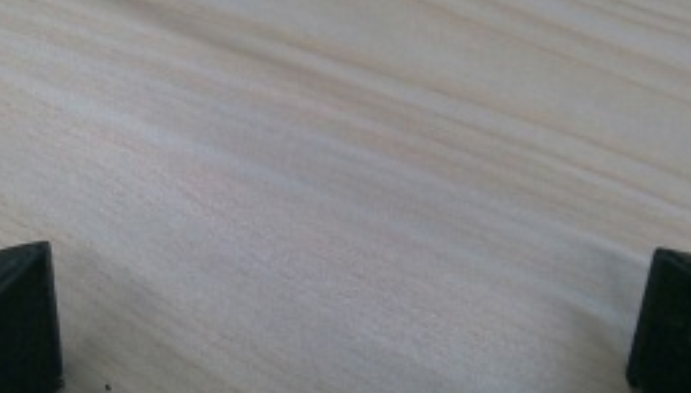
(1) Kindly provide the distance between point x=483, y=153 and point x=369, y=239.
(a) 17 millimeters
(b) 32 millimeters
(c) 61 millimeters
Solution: b
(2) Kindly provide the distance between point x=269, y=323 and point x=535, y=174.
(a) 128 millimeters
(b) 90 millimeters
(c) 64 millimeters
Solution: c
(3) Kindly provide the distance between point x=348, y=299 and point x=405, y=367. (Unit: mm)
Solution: 16 millimeters.
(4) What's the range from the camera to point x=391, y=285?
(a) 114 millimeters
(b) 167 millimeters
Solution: a
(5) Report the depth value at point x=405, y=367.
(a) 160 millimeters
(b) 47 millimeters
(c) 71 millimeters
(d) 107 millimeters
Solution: d
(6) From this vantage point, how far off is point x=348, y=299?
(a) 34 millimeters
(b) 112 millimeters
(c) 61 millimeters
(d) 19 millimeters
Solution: b
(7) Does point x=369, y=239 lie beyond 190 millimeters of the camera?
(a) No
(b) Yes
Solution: a
